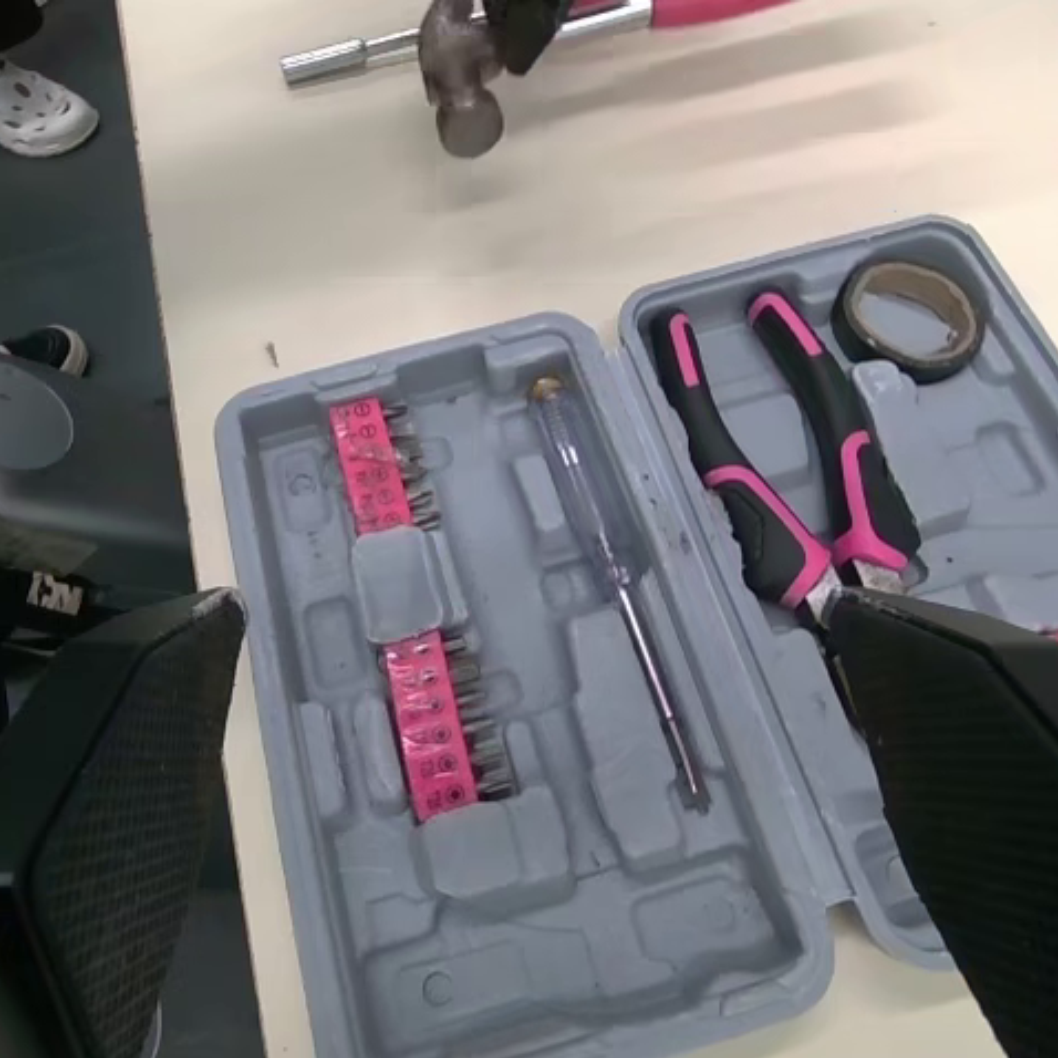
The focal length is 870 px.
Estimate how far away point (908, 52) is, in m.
0.328
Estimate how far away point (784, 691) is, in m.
0.223
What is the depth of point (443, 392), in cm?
27.4
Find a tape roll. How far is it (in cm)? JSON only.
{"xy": [921, 286], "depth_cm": 27.3}
